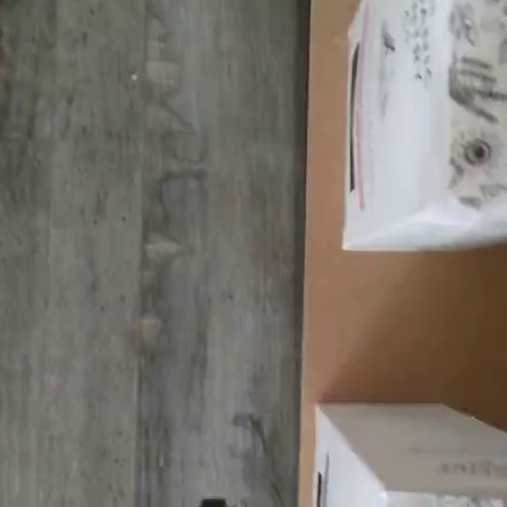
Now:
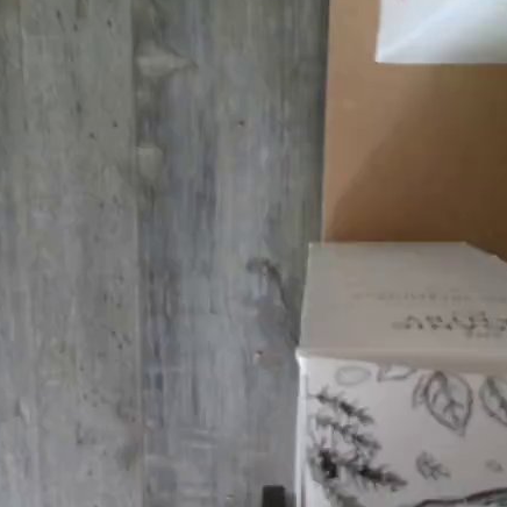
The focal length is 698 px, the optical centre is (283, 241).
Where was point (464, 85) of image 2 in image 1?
[411, 268]
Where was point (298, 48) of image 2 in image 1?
[276, 236]
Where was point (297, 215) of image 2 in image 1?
[276, 375]
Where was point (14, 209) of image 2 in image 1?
[29, 374]
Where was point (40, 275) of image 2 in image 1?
[47, 433]
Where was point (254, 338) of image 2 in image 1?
[238, 490]
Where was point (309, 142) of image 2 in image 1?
[287, 312]
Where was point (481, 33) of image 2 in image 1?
[420, 237]
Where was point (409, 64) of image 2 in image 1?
[368, 252]
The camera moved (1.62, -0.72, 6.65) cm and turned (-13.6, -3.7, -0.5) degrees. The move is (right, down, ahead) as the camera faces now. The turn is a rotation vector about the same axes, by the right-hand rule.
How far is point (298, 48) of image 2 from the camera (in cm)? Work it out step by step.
Same point in image 1: (276, 236)
Lens distortion: small
With the camera's turn undone = (276, 236) rotated by (13.6, 3.7, 0.5) degrees = (323, 67)
Parallax in x = 323 − 298 = 25 px
Pixels from centre = 323 − 283 = 40 px
Depth = (focal length × move right − pixels from centre × move ahead) / parallax = (698 × 1.62 − 40 × 6.65) / 25 = (1130.76 − 266) / 25 = 864.76 / 25 = 34.6 cm
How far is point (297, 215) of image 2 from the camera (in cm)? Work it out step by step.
Same point in image 1: (276, 375)
Lens distortion: small
With the camera's turn undone = (276, 375) rotated by (13.6, 3.7, 0.5) degrees = (321, 208)
Parallax in x = 321 − 297 = 24 px
Pixels from centre = 321 − 283 = 38 px
Depth = (focal length × move right − pixels from centre × move ahead) / parallax = (698 × 1.62 − 38 × 6.65) / 24 = (1130.76 − 252.7) / 24 = 878.06 / 24 = 36.6 cm
